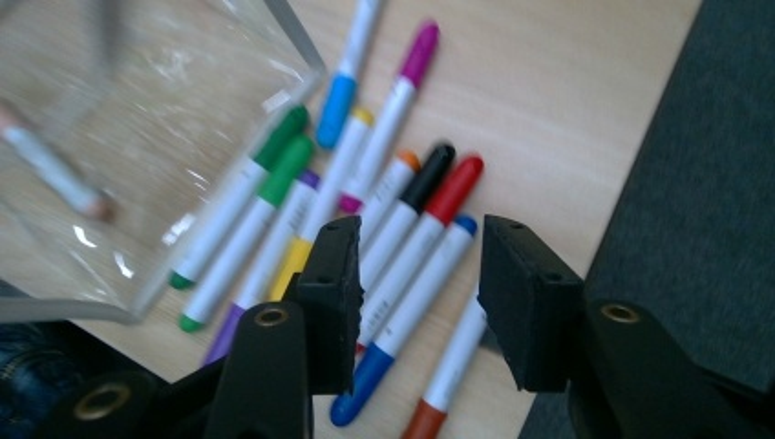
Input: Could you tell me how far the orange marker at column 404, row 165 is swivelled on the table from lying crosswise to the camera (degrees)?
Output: 56
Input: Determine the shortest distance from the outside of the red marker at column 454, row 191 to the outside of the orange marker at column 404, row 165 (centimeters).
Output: 1.6
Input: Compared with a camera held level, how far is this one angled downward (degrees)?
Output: 78
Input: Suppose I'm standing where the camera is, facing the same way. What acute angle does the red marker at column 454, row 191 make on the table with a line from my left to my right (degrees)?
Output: 56
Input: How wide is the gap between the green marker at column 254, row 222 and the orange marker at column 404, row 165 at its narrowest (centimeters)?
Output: 3.5
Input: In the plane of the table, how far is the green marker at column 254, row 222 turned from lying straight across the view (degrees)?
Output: 59
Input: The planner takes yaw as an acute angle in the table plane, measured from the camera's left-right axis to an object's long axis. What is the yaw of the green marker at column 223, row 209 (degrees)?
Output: 57
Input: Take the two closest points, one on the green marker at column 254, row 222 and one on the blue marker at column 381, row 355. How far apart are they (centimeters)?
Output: 8.5
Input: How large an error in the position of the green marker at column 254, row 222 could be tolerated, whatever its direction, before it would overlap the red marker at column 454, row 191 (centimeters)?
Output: 7.1
